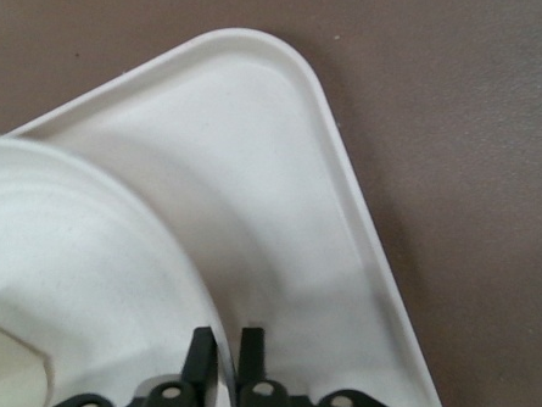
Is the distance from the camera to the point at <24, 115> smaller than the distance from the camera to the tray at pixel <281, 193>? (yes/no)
no
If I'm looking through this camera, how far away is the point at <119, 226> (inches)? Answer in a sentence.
It's 6.8 inches away.
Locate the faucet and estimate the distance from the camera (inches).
I don't see any faucet in this image.
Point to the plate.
<27, 241>
